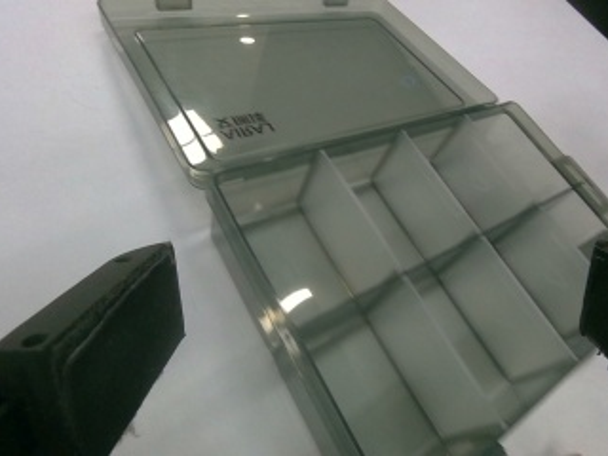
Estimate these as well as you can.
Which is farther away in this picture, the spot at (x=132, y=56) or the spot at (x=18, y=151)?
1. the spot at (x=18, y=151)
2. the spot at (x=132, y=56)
2. the spot at (x=132, y=56)
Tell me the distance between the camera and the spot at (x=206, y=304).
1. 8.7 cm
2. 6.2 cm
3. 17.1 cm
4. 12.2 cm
3. 17.1 cm
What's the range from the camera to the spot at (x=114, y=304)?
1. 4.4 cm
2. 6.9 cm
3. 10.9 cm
2. 6.9 cm
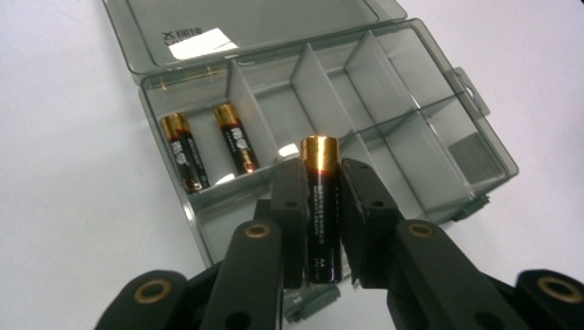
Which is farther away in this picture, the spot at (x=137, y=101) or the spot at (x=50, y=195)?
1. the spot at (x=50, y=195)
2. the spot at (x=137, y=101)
2. the spot at (x=137, y=101)
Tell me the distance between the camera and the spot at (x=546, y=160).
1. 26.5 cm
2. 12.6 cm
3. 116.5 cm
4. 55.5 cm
1. 26.5 cm
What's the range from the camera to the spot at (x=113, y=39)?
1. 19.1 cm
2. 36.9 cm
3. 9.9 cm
1. 19.1 cm
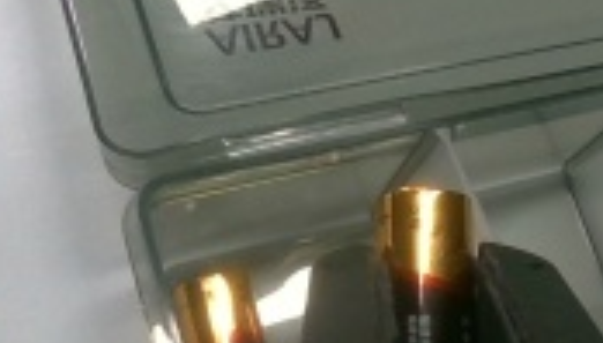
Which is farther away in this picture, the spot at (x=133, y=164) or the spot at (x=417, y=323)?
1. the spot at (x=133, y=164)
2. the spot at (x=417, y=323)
1. the spot at (x=133, y=164)
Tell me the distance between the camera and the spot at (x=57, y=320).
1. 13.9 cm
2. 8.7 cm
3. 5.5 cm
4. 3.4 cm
1. 13.9 cm
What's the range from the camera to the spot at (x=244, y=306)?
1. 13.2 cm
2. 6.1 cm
1. 13.2 cm
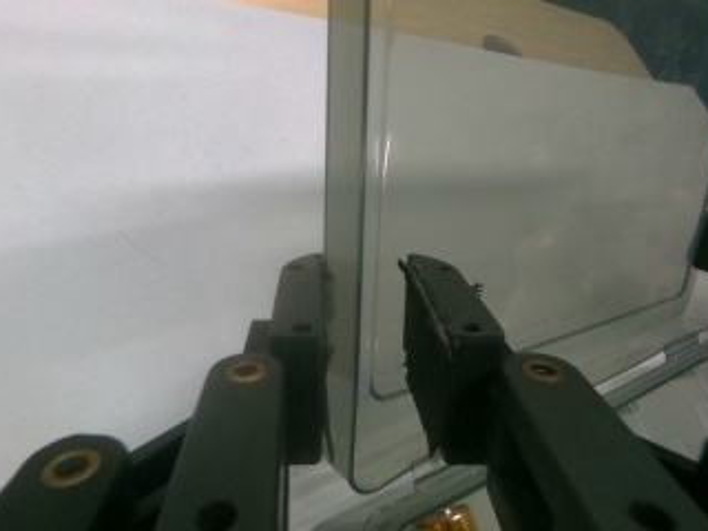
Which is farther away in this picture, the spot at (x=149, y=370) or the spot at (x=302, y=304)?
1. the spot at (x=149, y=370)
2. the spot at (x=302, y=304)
1. the spot at (x=149, y=370)
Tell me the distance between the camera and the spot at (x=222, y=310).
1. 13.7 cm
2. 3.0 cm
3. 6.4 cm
1. 13.7 cm
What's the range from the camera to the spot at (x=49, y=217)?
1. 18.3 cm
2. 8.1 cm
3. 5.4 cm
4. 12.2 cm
4. 12.2 cm
